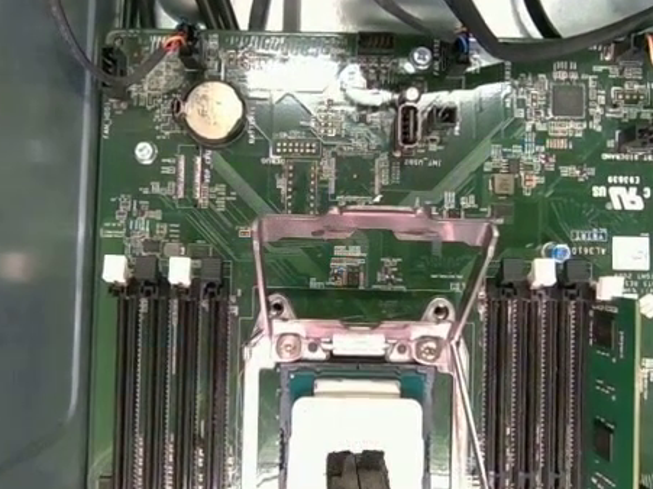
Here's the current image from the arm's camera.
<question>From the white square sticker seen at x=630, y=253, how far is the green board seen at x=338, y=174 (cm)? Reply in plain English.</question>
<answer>About 10.6 centimetres.</answer>
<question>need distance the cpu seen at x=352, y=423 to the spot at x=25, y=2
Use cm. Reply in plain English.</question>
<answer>Around 15.7 centimetres.</answer>
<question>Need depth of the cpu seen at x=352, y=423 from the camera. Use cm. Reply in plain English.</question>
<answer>It's 18.7 centimetres away.</answer>
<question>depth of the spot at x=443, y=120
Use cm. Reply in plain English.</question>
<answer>The depth is 19.5 centimetres.</answer>
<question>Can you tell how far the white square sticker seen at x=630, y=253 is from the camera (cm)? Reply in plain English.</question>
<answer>20.0 centimetres, roughly.</answer>
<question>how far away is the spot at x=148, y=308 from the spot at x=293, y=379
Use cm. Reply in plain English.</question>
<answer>Approximately 5.4 centimetres.</answer>
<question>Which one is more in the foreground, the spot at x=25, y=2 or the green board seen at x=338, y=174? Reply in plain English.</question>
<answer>The spot at x=25, y=2 is closer.</answer>
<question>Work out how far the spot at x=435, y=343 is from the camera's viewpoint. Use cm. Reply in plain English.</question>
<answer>19.2 centimetres from the camera.</answer>
